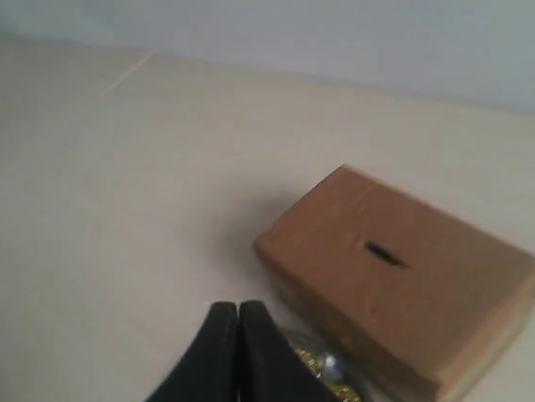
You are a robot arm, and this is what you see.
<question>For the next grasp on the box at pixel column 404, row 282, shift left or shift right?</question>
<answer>right</answer>
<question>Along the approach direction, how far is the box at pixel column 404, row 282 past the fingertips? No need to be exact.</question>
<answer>about 22 centimetres</answer>
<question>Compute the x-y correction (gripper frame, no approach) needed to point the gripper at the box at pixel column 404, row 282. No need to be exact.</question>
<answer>right by 14 centimetres, down by 11 centimetres</answer>
